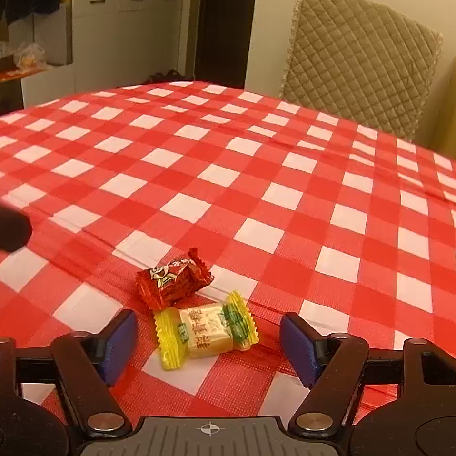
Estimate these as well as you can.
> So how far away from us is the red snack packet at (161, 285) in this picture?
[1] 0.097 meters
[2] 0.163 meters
2
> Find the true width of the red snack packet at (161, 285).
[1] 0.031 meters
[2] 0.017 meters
2
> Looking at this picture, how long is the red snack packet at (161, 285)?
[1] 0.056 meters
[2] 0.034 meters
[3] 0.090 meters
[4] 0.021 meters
2
